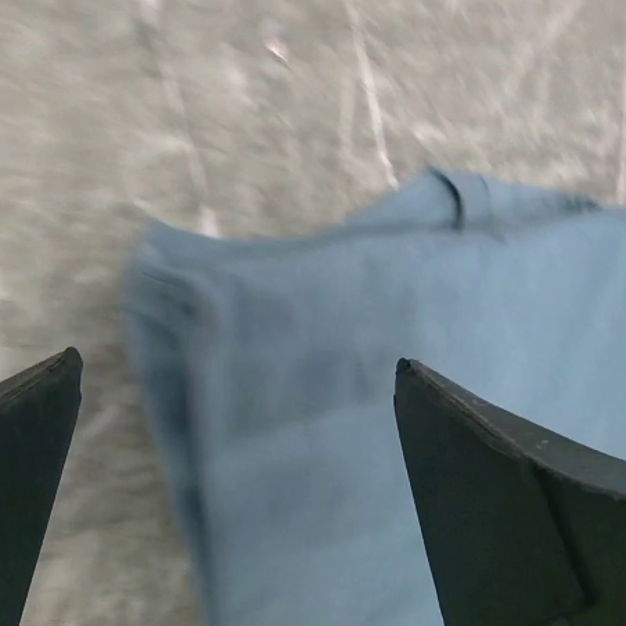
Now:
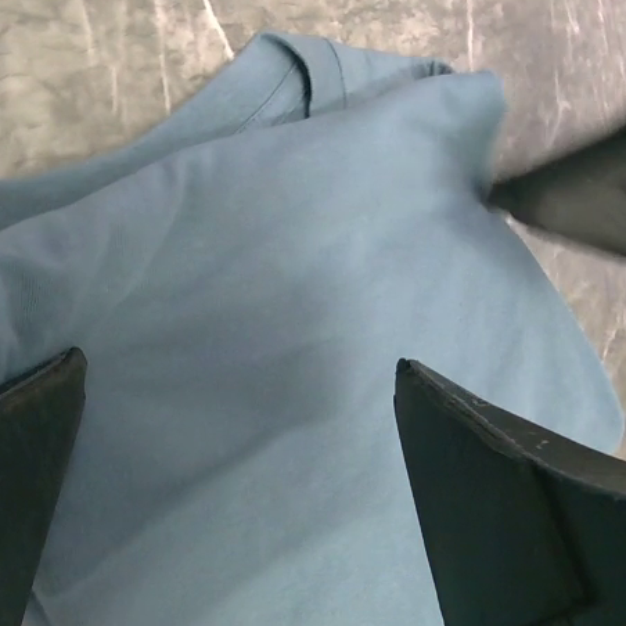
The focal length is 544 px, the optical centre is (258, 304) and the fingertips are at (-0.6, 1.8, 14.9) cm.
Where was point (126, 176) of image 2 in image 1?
[316, 247]
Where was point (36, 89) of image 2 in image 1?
[254, 192]
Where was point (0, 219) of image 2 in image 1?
[234, 257]
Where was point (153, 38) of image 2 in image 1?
[336, 165]
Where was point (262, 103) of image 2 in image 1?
[419, 215]
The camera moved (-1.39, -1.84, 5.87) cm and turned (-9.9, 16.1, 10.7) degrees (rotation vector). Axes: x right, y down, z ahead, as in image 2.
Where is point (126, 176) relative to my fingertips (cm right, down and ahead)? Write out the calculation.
Match in image 1: (316, 247)
Lens distortion: too large to triangulate
Depth ≈ 16.7 cm
Right of the camera = (x - centre x) * depth / focal length = (126 - 258) * 16.7 / 544 = -4.1 cm
Down from the camera = (y - centre y) * depth / focal length = (176 - 304) * 16.7 / 544 = -3.9 cm
From the fingertips = (right, down, depth) - fingertips = (-4.1, -3.9, 16.7) - (-0.6, 1.8, 14.9) = (-3.5, -5.7, 1.8) cm
Between the fingers? no
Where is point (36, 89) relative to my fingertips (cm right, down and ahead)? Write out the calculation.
Match in image 1: (254, 192)
Lens distortion: small, but the shift is too small to rely on once the turn is undone
Depth ≈ 15.3 cm
Right of the camera = (x - centre x) * depth / focal length = (36 - 258) * 15.3 / 544 = -6.2 cm
Down from the camera = (y - centre y) * depth / focal length = (89 - 304) * 15.3 / 544 = -6.0 cm
From the fingertips = (right, down, depth) - fingertips = (-6.2, -6.0, 15.3) - (-0.6, 1.8, 14.9) = (-5.6, -7.8, 0.4) cm
Between the fingers? no
